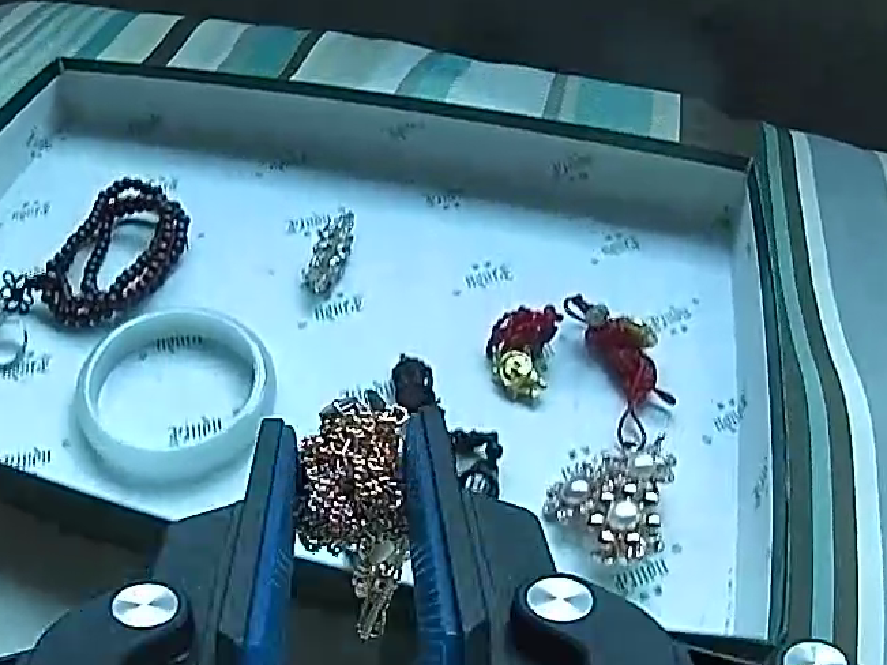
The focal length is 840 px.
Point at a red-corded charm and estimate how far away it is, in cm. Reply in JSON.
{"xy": [519, 341], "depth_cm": 27.8}
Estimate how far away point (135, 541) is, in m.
0.223
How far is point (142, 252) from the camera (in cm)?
32.7
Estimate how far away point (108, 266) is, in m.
0.322
